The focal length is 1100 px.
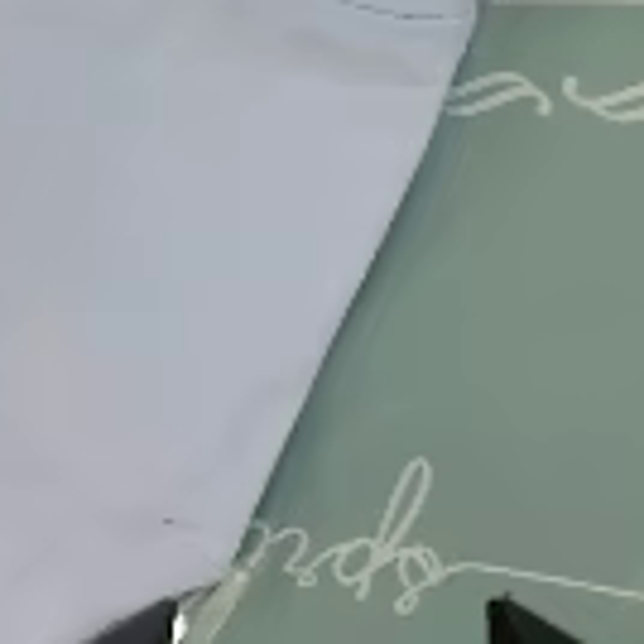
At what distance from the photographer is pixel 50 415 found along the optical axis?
328 millimetres

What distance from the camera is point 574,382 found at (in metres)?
0.26

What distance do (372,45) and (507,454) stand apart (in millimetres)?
103

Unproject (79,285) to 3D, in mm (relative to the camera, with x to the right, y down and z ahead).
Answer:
(-68, -10, 311)

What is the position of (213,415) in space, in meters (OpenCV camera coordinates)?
(-0.030, 0.026, 0.305)

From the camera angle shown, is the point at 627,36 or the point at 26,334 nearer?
the point at 627,36

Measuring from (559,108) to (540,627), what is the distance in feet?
0.40

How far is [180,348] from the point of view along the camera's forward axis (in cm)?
30.4

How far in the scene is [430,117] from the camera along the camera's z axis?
0.26 m

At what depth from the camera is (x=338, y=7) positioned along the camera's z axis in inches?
10.27

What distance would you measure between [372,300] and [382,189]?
2.8 cm

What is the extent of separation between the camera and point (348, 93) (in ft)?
0.87

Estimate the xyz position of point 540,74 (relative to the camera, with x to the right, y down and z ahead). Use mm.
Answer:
(48, -54, 247)

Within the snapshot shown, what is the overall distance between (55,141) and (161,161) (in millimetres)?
32

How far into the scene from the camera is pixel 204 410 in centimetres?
30.6

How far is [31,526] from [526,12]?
8.39 inches

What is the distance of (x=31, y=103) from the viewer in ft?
0.98

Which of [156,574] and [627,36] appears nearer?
[627,36]

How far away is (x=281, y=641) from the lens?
31.4 cm

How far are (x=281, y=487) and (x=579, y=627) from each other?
8.7cm
